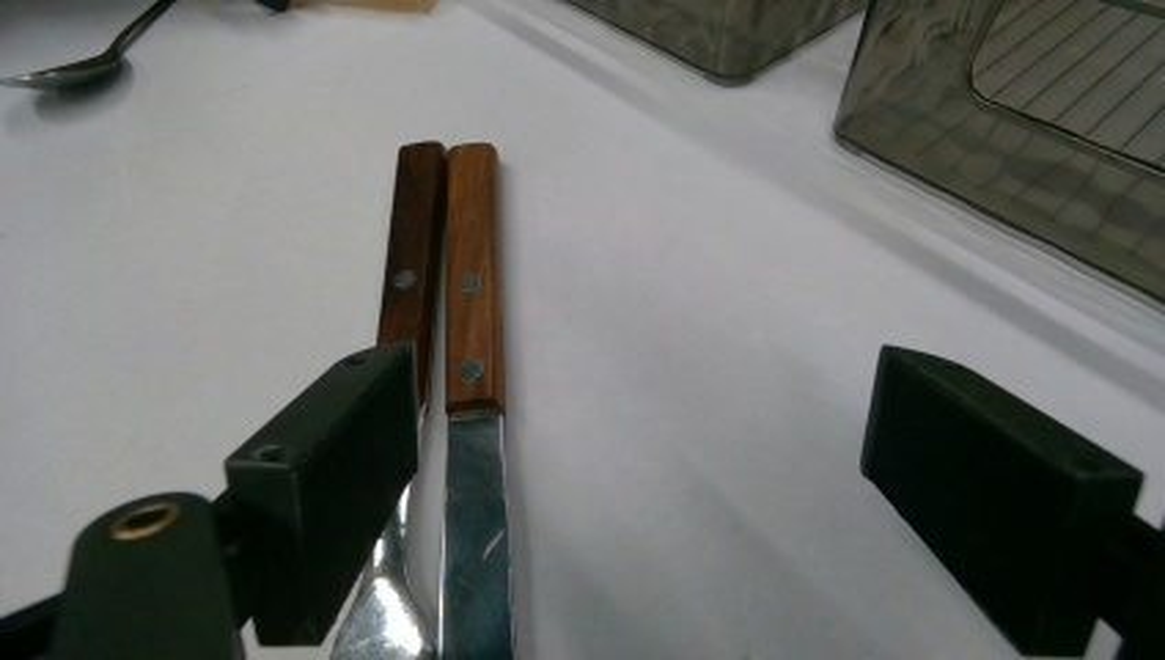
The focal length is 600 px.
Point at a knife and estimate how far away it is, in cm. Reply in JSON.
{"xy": [473, 625], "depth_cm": 11.3}
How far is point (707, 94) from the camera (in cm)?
21.7
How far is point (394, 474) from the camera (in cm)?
8.8
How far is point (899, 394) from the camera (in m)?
0.09
